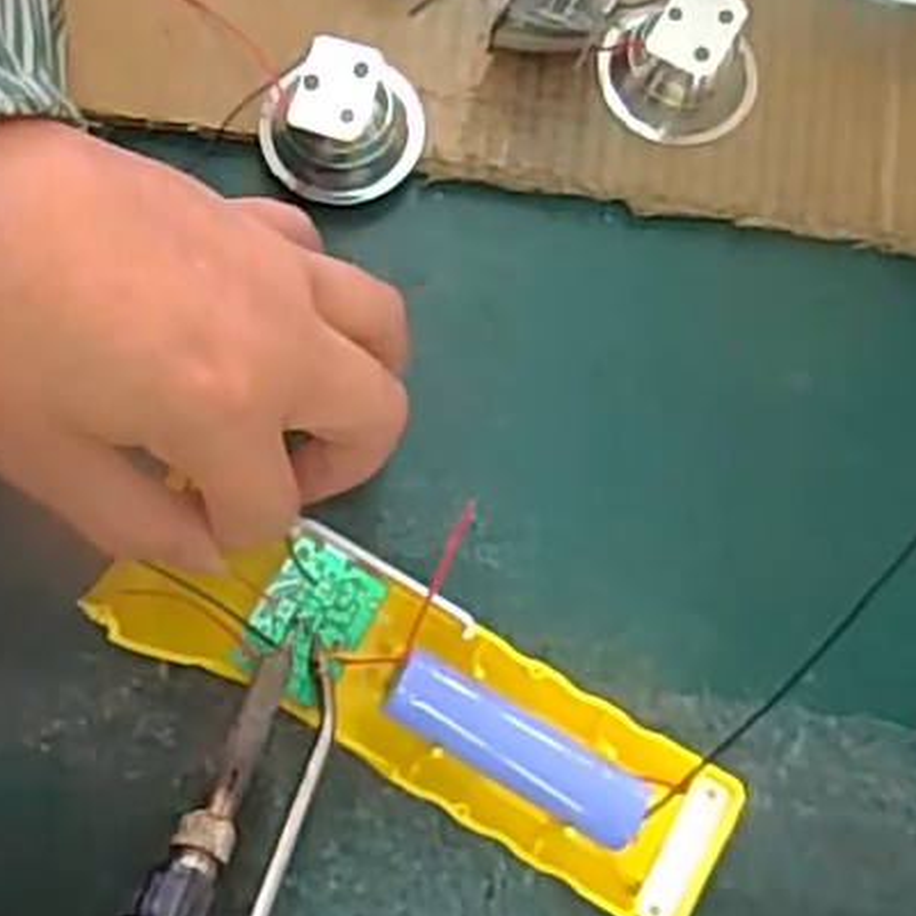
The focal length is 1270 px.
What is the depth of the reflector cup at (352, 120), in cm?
34.4
